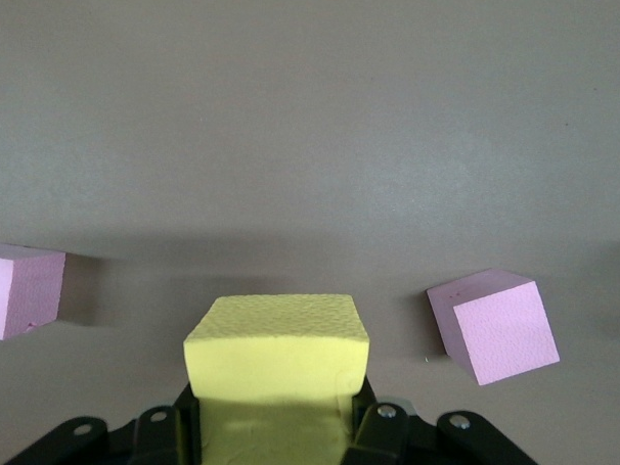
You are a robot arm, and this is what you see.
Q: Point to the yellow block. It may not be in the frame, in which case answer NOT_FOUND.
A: x=276, y=350
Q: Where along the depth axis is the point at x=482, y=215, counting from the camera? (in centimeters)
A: 33.3
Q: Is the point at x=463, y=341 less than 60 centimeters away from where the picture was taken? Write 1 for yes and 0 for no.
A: 1
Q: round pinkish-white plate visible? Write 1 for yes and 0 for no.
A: 0
